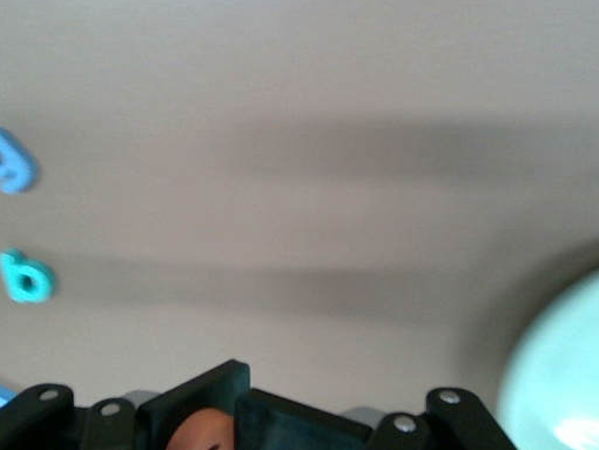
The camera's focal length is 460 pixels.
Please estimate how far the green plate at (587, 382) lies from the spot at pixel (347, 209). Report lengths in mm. 182 mm.
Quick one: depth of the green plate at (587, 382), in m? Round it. 0.28 m.
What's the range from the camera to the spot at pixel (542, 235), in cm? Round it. 25 cm.
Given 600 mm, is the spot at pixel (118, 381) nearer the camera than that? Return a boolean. True
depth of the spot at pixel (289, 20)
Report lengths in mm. 213 mm.
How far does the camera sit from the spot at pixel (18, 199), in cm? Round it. 25 cm.
